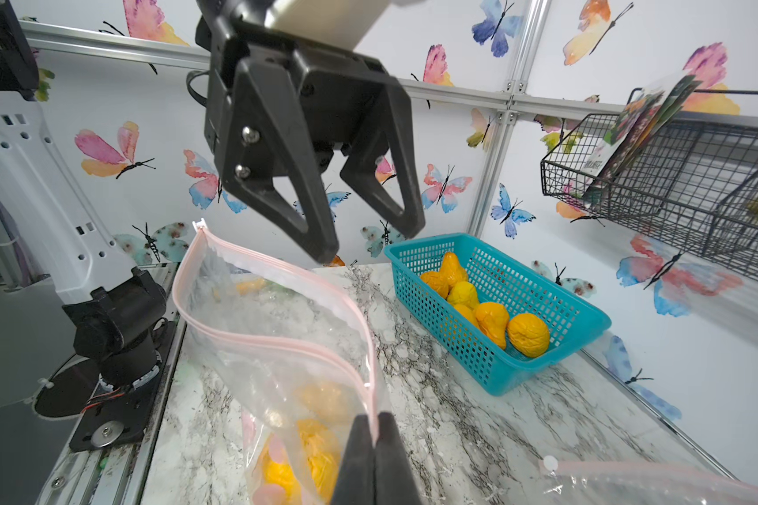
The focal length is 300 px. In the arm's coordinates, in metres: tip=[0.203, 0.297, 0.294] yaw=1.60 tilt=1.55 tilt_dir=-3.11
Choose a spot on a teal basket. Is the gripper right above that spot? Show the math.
Teal basket: pixel (531, 363)
Where the gripper would land: below the image
Error right in the image ≈ 0.236 m
Error up in the image ≈ 0.225 m
Image right, in the arm's axes = (cos(yaw), sin(yaw)) = (cos(1.60), sin(1.60)) = (-0.029, 1.000)
Image up, in the arm's axes = (-sin(yaw), cos(yaw)) = (-1.000, -0.029)
Move = error right × image right + error up × image up = 0.236 × (-0.029, 1.000) + 0.225 × (-1.000, -0.029) = (-0.232, 0.229) m
Target = tip + move = (0.203, 0.297) + (-0.232, 0.229) = (-0.029, 0.526) m
Distance to move = √((-0.232)² + 0.229²) = 0.326 m
Lined up (within 0.02 m)? 0.326 ≥ 0.02, so no
